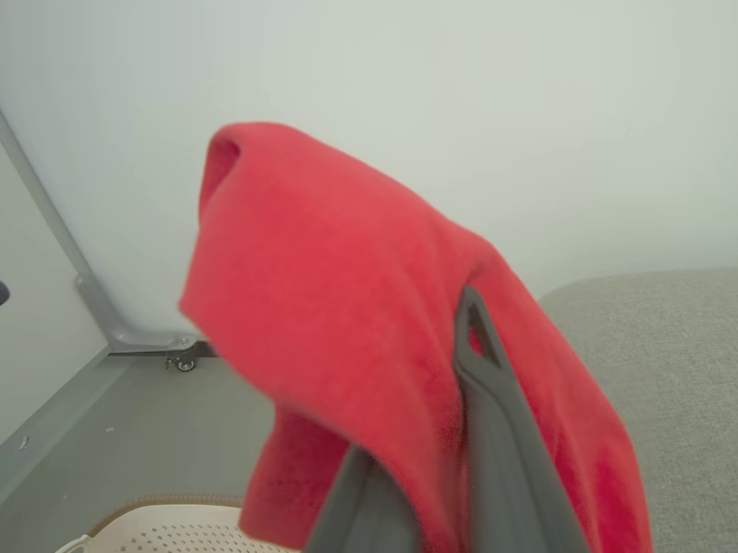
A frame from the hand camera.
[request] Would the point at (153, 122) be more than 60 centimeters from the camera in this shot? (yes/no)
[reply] Yes
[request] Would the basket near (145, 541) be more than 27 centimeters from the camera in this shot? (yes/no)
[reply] Yes
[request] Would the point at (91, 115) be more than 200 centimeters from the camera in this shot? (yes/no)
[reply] No
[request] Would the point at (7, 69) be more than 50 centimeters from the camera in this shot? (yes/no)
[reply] Yes
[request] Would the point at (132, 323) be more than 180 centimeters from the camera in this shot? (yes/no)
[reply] No
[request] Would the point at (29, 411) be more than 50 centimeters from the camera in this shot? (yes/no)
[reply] Yes
